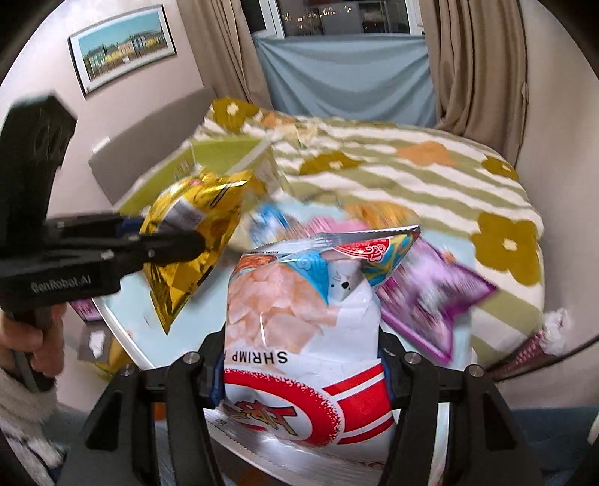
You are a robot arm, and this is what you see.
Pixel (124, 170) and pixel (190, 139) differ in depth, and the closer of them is pixel (124, 170).
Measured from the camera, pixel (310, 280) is 0.084 m away.
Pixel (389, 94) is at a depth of 1.121 m.
